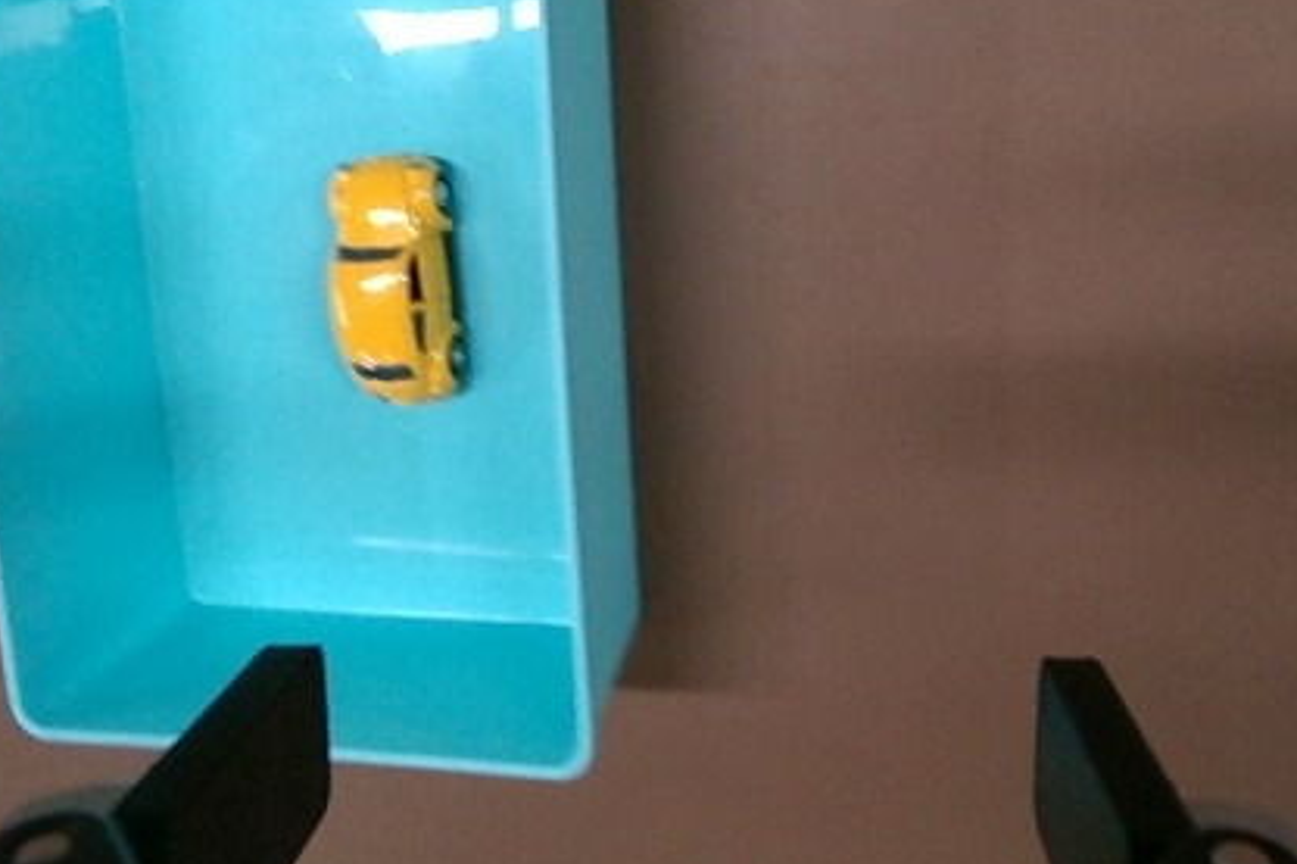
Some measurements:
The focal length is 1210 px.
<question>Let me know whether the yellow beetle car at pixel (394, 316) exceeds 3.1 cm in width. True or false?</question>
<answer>true</answer>
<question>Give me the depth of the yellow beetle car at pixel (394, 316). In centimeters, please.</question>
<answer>Roughly 49.3 cm.</answer>
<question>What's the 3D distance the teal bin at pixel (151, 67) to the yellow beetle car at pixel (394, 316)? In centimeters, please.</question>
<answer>Around 16.3 cm.</answer>
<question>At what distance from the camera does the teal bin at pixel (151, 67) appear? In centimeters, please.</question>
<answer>Maybe 52.7 cm.</answer>
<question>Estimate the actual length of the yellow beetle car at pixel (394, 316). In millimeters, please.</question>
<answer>It's 102 mm long.</answer>
